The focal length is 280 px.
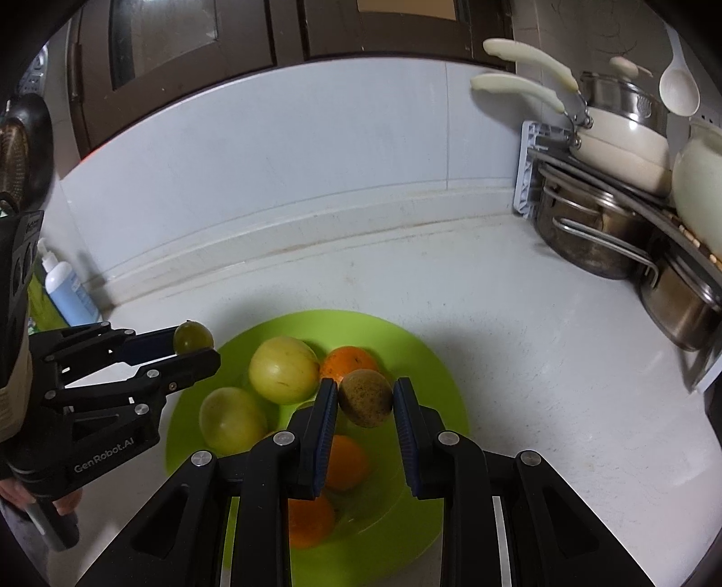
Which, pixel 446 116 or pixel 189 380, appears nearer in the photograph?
pixel 189 380

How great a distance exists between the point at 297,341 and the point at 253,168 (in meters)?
0.244

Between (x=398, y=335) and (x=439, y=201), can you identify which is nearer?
(x=398, y=335)

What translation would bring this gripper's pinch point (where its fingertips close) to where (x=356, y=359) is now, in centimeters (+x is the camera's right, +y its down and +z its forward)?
(-0.7, -0.5, 4.8)

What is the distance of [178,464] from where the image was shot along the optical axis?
0.472 ft

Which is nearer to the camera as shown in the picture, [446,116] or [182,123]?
[182,123]

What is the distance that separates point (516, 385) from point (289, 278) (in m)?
0.267

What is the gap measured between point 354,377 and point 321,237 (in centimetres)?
28.1

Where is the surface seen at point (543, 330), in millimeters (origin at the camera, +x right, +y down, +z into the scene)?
(171, 19, 226)

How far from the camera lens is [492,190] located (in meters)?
0.377

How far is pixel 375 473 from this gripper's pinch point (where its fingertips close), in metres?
0.069

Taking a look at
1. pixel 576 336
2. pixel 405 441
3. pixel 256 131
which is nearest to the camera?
pixel 405 441

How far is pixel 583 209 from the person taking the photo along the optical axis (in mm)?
227

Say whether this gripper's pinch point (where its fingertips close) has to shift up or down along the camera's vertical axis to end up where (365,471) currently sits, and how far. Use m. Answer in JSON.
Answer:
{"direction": "down", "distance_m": 0.055}

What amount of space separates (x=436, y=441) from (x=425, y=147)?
0.368m

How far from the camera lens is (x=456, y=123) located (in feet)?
1.003

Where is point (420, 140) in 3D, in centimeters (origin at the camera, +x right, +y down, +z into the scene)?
(7.5, -22.9, 31.7)

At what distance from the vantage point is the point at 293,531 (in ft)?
0.338

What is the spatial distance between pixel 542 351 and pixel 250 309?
297 mm

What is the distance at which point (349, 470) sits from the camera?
13.4 centimetres

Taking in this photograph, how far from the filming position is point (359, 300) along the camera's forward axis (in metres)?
0.280

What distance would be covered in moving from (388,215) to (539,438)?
1.059 ft

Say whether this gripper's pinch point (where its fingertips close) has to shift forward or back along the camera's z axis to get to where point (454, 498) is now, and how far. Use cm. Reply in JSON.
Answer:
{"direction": "back", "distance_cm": 7.7}

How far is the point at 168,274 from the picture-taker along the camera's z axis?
0.335m

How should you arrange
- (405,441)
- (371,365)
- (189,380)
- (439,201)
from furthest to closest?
1. (439,201)
2. (371,365)
3. (189,380)
4. (405,441)

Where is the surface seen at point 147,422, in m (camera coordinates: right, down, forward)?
(-0.088, 0.045, 0.080)

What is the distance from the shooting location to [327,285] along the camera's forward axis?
0.304 meters
